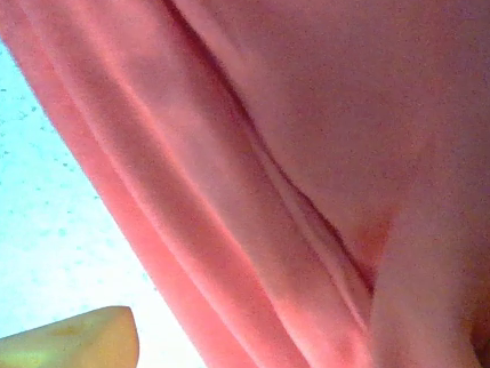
The orange cloth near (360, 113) is on the left or the right of the end effector?
Right.
What vertical offset, in the gripper frame, lies between the orange cloth and the gripper's approach axis? A rough figure will do.
Up: 39 mm.
Distance the end effector must still advance to come level with the orange cloth? A rough figure will do.
Approx. 22 mm.
